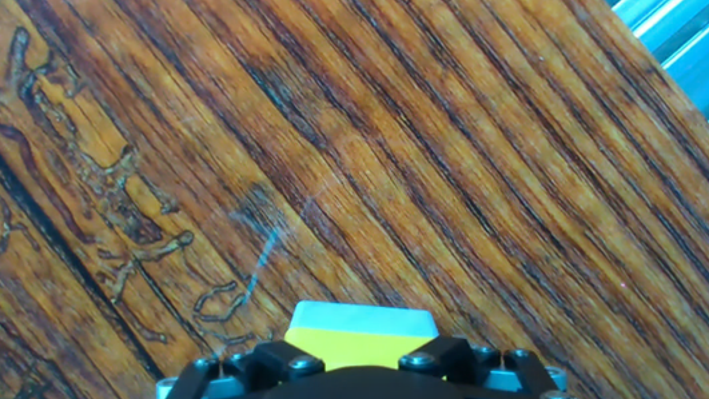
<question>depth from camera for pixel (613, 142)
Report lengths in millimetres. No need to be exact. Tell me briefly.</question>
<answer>306 mm from the camera.</answer>
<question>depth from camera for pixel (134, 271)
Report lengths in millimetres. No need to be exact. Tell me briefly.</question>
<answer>311 mm from the camera.</answer>
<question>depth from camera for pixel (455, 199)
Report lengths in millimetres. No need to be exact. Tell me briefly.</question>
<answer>309 mm from the camera.</answer>
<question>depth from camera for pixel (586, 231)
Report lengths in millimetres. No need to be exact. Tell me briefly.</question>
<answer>309 mm from the camera.</answer>
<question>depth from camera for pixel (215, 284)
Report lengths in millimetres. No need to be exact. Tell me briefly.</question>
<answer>312 mm from the camera.</answer>
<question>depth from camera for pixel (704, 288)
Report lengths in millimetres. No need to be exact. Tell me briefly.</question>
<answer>313 mm from the camera.</answer>
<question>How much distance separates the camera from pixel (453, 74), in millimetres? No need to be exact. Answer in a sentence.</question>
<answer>I'd estimate 304 mm.</answer>
